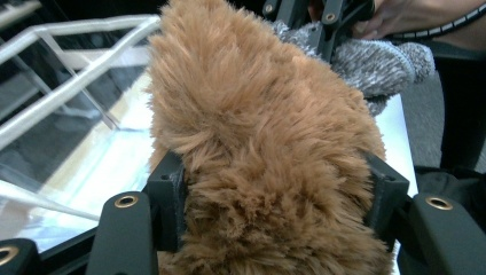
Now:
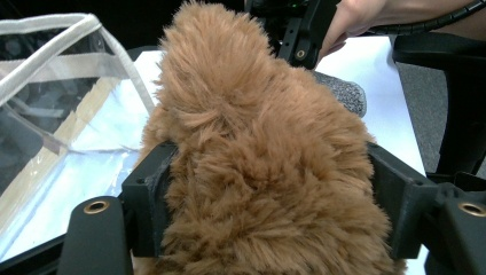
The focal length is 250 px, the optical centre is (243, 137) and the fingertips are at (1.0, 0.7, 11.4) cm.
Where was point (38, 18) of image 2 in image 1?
[117, 20]
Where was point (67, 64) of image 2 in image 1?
[132, 55]
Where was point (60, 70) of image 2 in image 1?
[126, 59]
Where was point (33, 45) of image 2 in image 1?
[111, 39]
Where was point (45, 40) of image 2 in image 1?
[119, 36]
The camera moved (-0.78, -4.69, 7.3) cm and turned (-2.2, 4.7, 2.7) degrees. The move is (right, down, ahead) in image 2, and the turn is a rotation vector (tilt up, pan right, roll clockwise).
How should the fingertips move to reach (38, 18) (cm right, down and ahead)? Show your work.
In image 1: (117, 20)
Lens distortion: small
With the camera's turn undone = (117, 20) rotated by (2.2, -4.7, -2.7) degrees = (81, 9)
Parallax in x = 81 − 38 = 43 px
Pixels from centre = 81 − 243 = -162 px
Depth = (focal length × move right − pixels from centre × move ahead) / parallax = (250 × (-0.78) − (-162) × 7.3) / 43 = (-195 − (-1182.6)) / 43 = 987.6 / 43 = 23.0 cm
Right of the camera ≈ -19.1 cm
Down from the camera ≈ -11.0 cm
From the fingertips = (right, down, depth) − fingertips = (-19.1, -11.0, 23.0) − (1.0, 0.7, 11.4) = (-20.1, -11.7, 11.6) cm
Between the fingers? no
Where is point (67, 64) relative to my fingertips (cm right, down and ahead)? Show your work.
In image 1: (132, 55)
Lens distortion: small
With the camera's turn undone = (132, 55) rotated by (2.2, -4.7, -2.7) degrees = (100, 47)
Parallax in x = 100 − 67 = 33 px
Pixels from centre = 100 − 243 = -143 px
Depth = (focal length × move right − pixels from centre × move ahead) / parallax = (250 × (-0.78) − (-143) × 7.3) / 33 = (-195 − (-1043.9)) / 33 = 848.9 / 33 = 25.7 cm
Right of the camera ≈ -18.4 cm
Down from the camera ≈ -7.6 cm
From the fingertips = (right, down, depth) − fingertips = (-18.4, -7.6, 25.7) − (1.0, 0.7, 11.4) = (-19.4, -8.3, 14.3) cm
Between the fingers? no
